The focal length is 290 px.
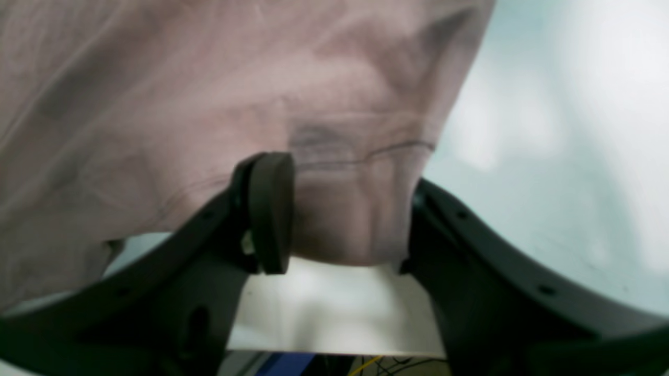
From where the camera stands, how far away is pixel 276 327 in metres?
0.177

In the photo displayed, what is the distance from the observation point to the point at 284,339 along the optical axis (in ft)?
0.574

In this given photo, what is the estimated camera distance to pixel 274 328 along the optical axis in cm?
17.8
